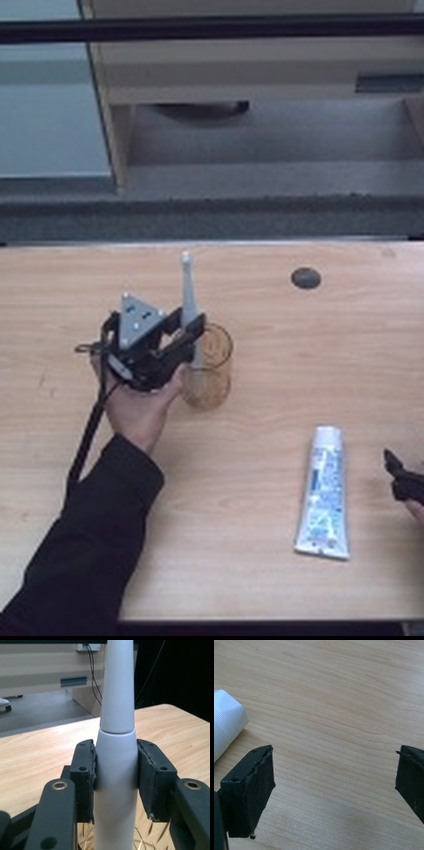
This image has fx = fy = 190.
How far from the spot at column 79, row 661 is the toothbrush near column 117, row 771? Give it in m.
1.36 meters
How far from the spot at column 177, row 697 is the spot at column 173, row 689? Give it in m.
0.06 meters
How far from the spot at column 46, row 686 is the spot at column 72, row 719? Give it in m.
0.38 meters
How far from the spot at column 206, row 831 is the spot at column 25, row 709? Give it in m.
1.78 meters
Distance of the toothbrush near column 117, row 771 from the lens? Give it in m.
0.09 meters
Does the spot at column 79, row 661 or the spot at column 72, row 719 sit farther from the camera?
The spot at column 72, row 719
